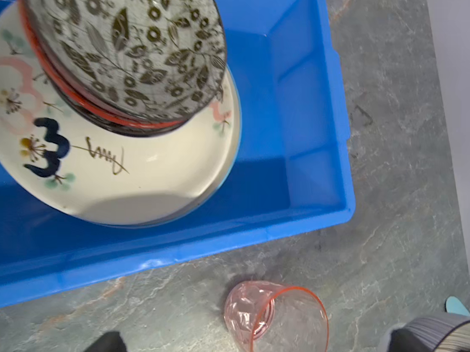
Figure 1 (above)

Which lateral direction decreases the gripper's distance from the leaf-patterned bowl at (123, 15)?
left
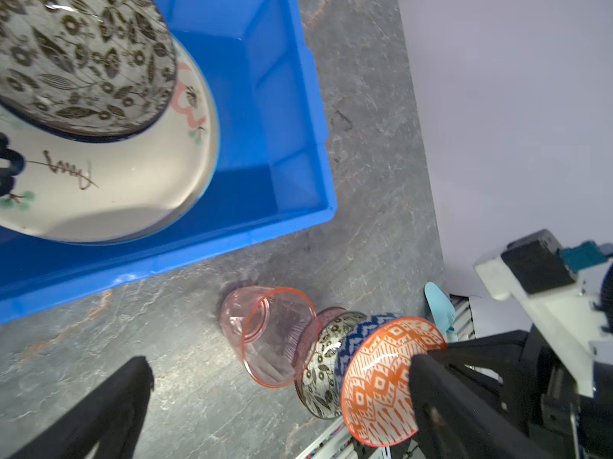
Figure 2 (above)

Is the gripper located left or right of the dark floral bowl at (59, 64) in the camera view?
right
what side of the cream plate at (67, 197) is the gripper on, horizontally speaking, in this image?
right
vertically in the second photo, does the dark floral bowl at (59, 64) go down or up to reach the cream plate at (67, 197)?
down
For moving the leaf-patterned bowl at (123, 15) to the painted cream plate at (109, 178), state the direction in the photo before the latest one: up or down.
down
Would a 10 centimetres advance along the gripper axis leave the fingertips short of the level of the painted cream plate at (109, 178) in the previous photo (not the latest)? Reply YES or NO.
YES
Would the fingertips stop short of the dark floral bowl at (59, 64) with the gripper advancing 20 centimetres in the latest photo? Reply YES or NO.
NO
